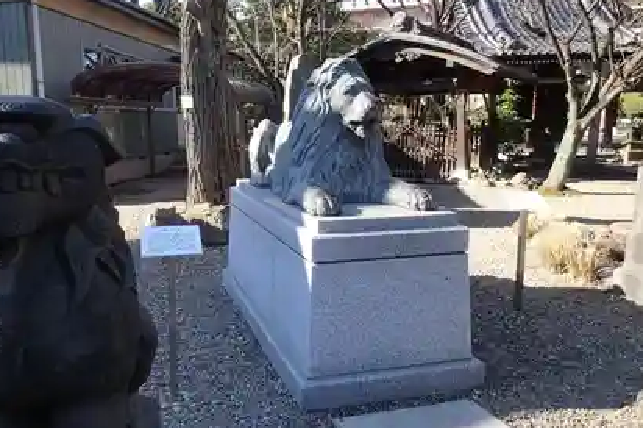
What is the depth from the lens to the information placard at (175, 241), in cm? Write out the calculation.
Edge pixels: (140, 242), (201, 240)
Real size across the view ≈ 29.9 cm
Size in the image = √((201 - 140)² + (242 - 240)²) = 61 px
Focal length ≈ 630 px
Depth = focal length · real size / size in the image = 630 · 29.9 / 61 = 308.8 cm
